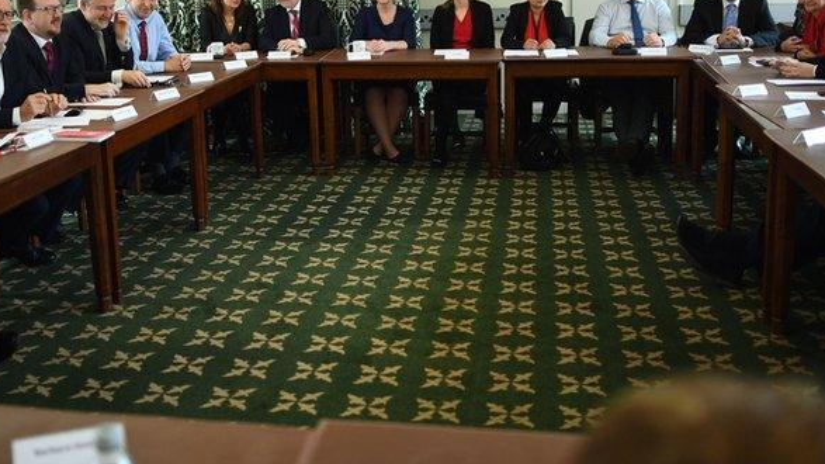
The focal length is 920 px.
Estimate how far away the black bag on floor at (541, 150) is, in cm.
591.6
